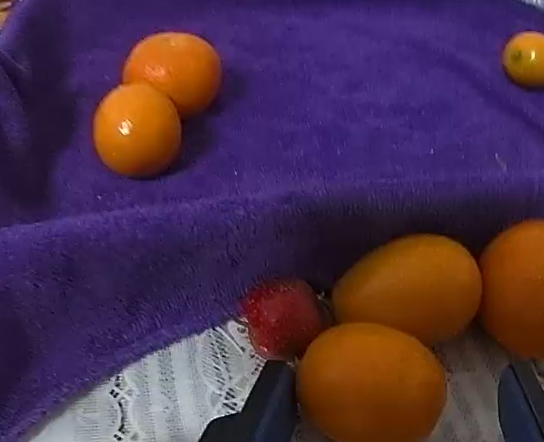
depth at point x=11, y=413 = 11.3 centimeters
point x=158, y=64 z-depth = 18.5 centimeters
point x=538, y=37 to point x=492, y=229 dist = 15.5 centimeters
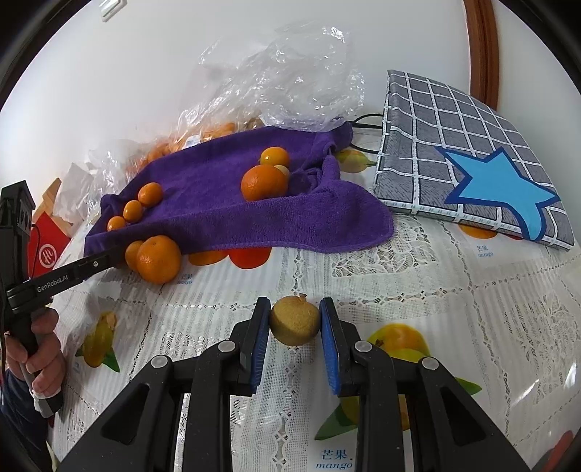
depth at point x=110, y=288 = 18.5 centimeters
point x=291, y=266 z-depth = 16.4 centimeters
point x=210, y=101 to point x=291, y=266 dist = 43.2 centimeters
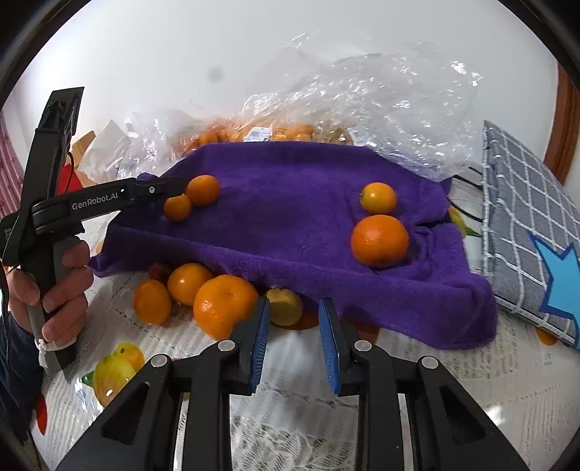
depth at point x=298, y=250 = 18.1 centimeters
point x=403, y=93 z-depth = 22.6 centimeters
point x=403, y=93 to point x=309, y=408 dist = 35.3 centimeters
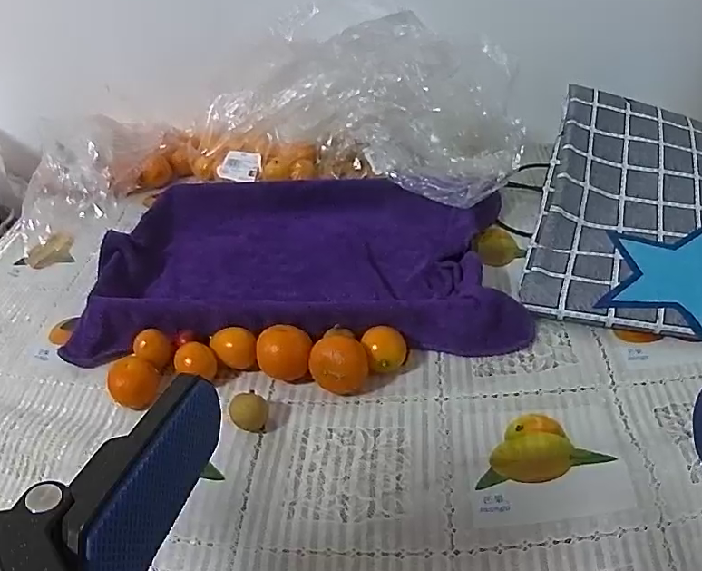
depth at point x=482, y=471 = 32.7 centimeters
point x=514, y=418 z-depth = 36.0 centimeters
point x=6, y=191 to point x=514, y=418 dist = 77.1 centimeters
